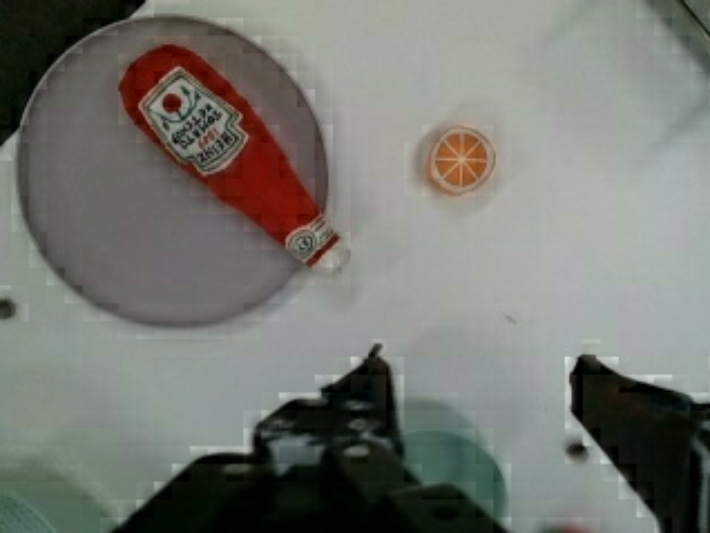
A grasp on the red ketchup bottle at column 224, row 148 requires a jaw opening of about 6.2cm.
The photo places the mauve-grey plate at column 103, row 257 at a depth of 54.6cm.
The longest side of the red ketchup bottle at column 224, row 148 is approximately 22.1cm.
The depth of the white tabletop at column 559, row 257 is 57.5cm.
